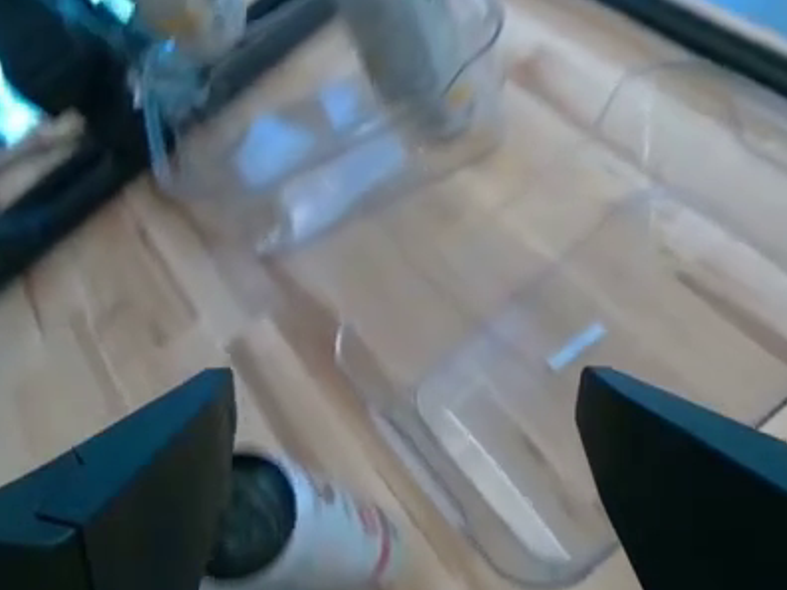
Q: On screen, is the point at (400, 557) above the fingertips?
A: No.
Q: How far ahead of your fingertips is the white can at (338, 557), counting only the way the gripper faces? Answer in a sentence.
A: The white can at (338, 557) lies ahead of the gripper tips, along the gripper axis, by 13.8 centimetres.
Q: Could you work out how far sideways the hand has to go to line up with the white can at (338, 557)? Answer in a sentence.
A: Relative to the jaws, the side-to-side position of the white can at (338, 557) is 1.7 centimetres left.
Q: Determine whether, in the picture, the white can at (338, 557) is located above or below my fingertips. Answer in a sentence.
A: The white can at (338, 557) appears below the fingertips in the picture.
